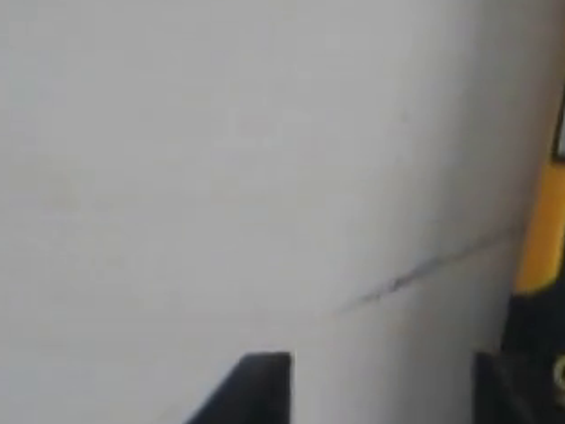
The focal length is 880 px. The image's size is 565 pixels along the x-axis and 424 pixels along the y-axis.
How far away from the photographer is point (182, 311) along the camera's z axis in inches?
8.74

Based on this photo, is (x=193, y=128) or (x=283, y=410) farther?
(x=193, y=128)

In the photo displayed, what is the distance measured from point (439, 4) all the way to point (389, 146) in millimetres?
37

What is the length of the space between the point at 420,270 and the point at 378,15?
6.3 centimetres

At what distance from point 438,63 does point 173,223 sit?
76 millimetres

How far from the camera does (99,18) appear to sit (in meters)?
0.223

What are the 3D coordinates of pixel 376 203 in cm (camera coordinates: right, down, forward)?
(2.3, -0.2, 21.4)

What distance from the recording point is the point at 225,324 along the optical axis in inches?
8.68

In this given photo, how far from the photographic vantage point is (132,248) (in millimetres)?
223

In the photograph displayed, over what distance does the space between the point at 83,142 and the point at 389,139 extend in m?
0.075

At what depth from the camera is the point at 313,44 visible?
0.708ft

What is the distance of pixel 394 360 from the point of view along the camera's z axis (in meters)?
0.215

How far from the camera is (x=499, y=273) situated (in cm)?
21.1

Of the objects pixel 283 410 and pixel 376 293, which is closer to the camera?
pixel 283 410

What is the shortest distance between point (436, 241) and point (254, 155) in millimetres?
49

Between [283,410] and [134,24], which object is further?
[134,24]

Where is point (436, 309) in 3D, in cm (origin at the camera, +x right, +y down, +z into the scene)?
(3.7, 2.4, 21.3)

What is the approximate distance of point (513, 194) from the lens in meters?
0.210

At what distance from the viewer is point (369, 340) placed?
0.216m

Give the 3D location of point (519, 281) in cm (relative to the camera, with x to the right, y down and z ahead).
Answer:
(5.4, 1.6, 19.7)
